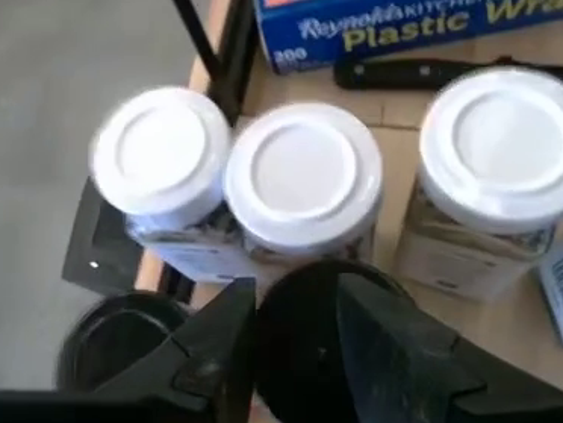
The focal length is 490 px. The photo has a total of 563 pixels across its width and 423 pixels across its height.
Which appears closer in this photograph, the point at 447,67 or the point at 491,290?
the point at 491,290

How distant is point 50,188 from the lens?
4.226 feet

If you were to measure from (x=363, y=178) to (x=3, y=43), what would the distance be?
5.682 feet

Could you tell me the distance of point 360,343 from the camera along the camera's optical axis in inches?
3.50

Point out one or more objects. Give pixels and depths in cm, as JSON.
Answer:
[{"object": "dark-lidded jar", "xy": [309, 350], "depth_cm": 10.8}]

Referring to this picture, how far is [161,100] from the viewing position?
0.495ft

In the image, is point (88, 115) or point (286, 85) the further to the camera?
point (88, 115)

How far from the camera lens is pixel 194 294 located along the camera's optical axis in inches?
9.46

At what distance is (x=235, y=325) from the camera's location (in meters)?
0.078

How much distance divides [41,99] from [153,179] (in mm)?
1463

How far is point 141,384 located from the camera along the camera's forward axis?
5.9 cm

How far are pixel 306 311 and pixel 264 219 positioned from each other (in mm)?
34

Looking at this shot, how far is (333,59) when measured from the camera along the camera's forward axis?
0.311 m

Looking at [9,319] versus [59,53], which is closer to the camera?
[9,319]

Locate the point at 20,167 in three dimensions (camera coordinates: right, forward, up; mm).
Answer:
(-735, 1329, 124)

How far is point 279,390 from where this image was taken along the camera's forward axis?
0.353ft

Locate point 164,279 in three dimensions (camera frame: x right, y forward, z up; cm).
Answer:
(-6.5, 26.6, -3.7)

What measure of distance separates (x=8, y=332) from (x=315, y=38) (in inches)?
46.67
